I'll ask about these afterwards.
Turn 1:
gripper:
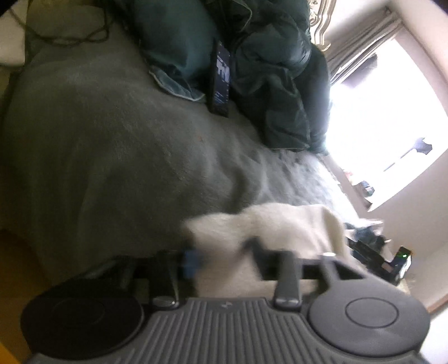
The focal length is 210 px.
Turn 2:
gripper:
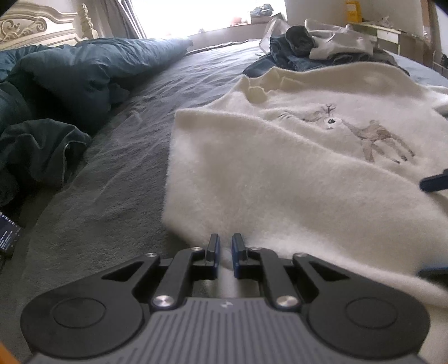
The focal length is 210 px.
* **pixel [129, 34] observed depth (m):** 1.359
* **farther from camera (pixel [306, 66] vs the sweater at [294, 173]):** pixel [306, 66]
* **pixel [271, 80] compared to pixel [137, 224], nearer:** pixel [137, 224]
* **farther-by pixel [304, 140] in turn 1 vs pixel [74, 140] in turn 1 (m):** 0.350
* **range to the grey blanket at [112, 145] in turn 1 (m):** 0.139
